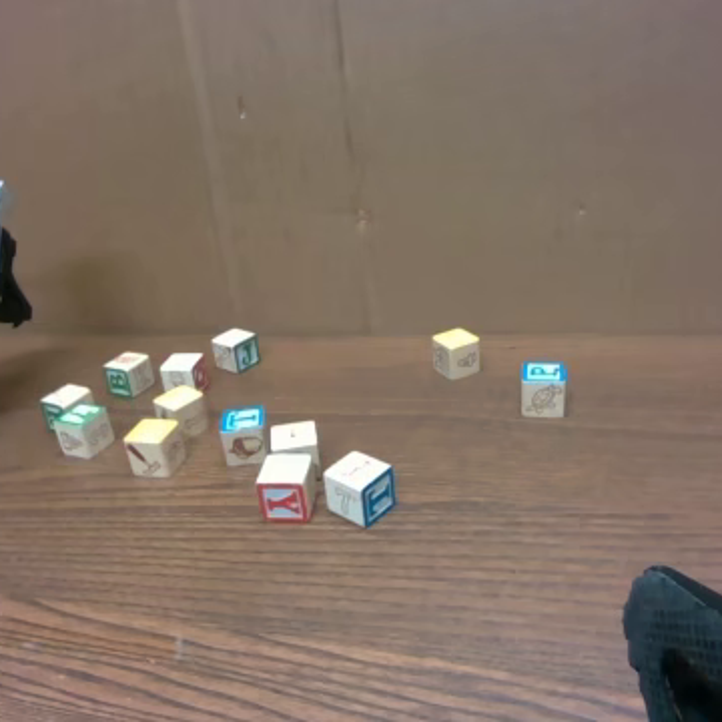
Query: Turn this picture upside down. Is the Y-printed cube at <359, 474> then on the right or left of the green-faced cube at <235, 347>? Answer in JSON.
Result: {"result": "left"}
Query: Laying a cloth over one half of the frame, left or right, which half leaves the green-faced cube at <235, 347> covered? Answer in JSON.
Result: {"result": "left"}
Query: Of the green-faced cube at <235, 347> and the Y-printed cube at <359, 474>, is the Y-printed cube at <359, 474> the one that isn't nearer the camera? Answer in JSON.
Result: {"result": "no"}
Query: Suppose a haze effect is added that grows stronger toward the top of the picture; which of the Y-printed cube at <359, 474> or the green-faced cube at <235, 347> looks hazier? Answer in JSON.
Result: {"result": "the green-faced cube"}
Query: Picture a shutter sliding up over the image from the bottom. Which gets covered first: the green-faced cube at <235, 347> or the Y-printed cube at <359, 474>? Answer in JSON.
Result: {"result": "the Y-printed cube"}
